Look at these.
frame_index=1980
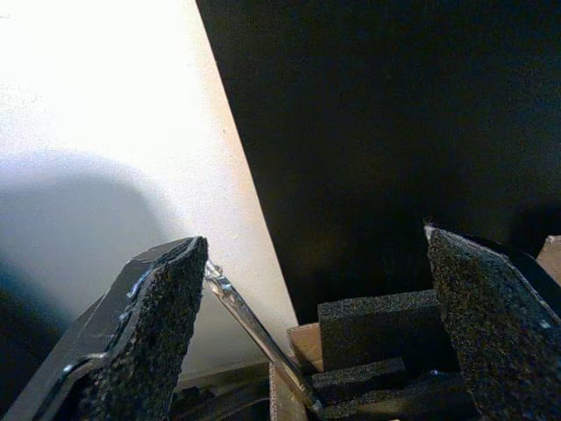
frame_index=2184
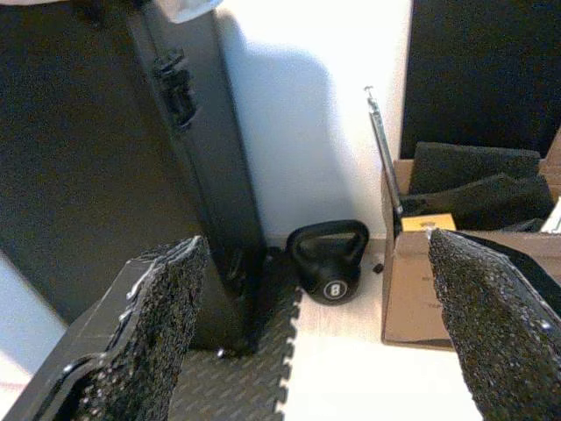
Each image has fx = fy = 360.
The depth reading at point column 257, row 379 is 81 cm.
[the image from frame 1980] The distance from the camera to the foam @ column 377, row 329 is 41 cm.
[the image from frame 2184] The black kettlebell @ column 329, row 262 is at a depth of 90 cm.
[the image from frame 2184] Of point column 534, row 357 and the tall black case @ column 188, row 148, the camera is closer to point column 534, row 357.
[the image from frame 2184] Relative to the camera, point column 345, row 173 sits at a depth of 94 cm.
